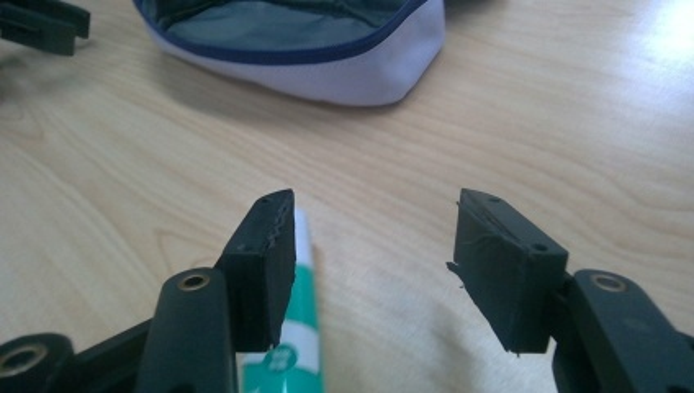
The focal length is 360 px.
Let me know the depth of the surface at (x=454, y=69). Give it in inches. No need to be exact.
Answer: 9 inches.
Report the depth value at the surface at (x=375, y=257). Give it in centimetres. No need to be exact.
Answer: 15 centimetres.
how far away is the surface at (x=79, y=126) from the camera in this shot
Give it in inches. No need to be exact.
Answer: 9 inches.
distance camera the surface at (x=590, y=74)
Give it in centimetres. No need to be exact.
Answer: 20 centimetres.
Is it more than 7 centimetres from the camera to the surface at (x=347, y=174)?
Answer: Yes.
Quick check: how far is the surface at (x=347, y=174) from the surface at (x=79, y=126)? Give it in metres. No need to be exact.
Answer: 0.19 metres.
